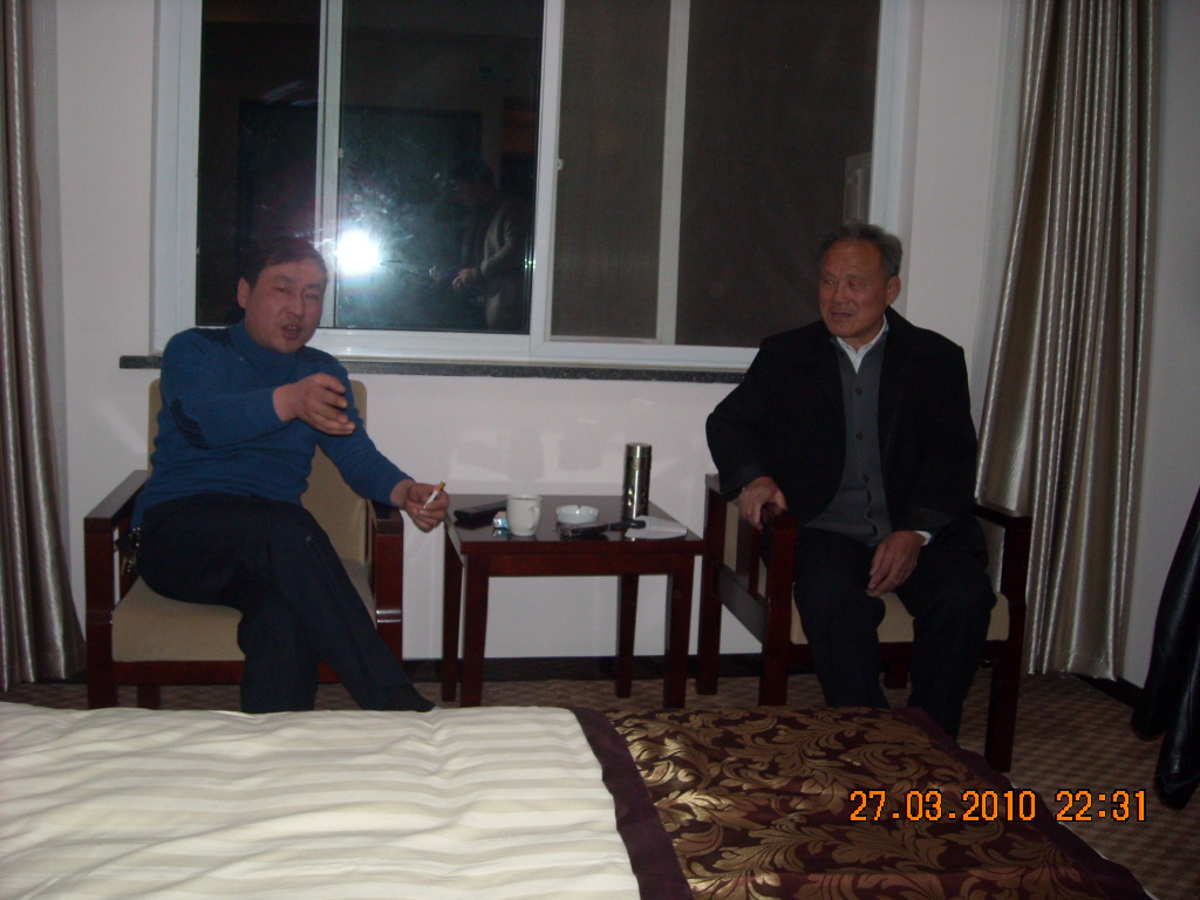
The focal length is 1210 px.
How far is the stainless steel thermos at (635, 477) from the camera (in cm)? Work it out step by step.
Edge pixels: (638, 442), (633, 520)
Actual size across the view: about 18.5 cm
Apparent size = sqrt((638 - 633)^2 + (520 - 442)^2) = 78 px
Depth = focal length * actual size / apparent size = 1210 * 18.5 / 78 = 287.0 cm
